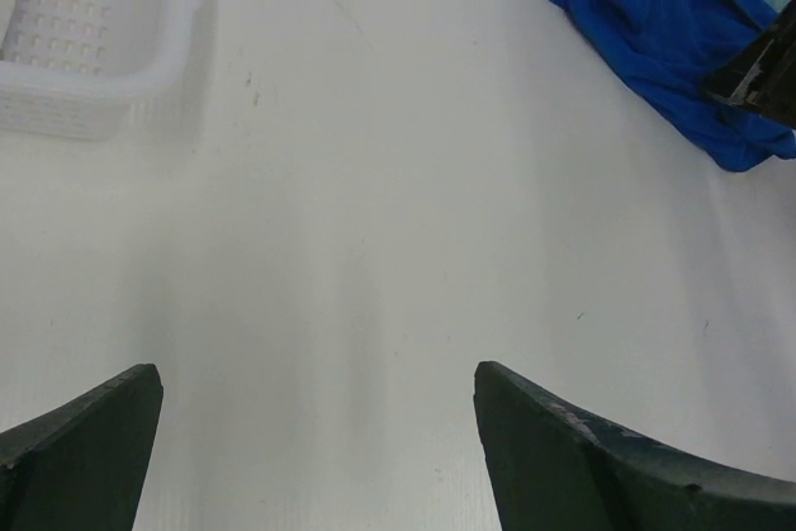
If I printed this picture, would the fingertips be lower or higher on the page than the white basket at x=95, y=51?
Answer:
lower
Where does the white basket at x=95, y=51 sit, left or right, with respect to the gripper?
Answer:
left
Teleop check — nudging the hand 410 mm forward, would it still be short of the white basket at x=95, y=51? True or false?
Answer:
false
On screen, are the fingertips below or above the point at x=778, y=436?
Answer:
above
